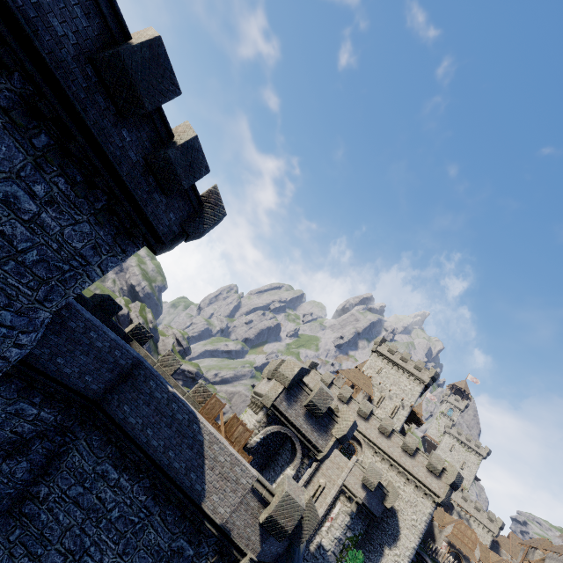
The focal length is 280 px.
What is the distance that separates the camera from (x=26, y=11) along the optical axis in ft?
18.6

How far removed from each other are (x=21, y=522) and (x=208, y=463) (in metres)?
7.77

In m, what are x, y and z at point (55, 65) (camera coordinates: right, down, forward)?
(-5.08, -4.87, 6.34)

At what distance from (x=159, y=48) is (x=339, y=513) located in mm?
36564

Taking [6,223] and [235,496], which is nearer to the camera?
[6,223]

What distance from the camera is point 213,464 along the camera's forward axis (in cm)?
1385

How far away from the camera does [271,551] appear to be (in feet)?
47.1

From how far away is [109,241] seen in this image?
959 cm

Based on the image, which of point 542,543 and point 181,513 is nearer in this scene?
point 181,513

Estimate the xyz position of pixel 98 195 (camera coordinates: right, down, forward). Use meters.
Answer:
(-5.63, -2.65, 8.69)

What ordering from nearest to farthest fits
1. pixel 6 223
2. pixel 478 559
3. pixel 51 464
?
pixel 6 223
pixel 51 464
pixel 478 559

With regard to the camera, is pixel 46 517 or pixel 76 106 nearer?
pixel 76 106

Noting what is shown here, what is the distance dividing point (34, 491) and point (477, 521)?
94.8 m

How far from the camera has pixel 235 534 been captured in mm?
13320

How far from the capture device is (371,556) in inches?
1125

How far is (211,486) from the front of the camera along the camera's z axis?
1358 centimetres

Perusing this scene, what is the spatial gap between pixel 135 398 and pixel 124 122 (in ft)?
39.6

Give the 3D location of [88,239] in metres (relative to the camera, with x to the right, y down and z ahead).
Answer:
(-6.22, -1.35, 9.06)

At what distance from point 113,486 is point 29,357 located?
7.11 m

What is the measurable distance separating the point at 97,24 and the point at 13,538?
18740 millimetres

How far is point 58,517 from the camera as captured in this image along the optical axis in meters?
12.2

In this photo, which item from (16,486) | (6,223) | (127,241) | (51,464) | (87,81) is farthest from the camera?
(51,464)

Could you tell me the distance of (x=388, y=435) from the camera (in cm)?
3403
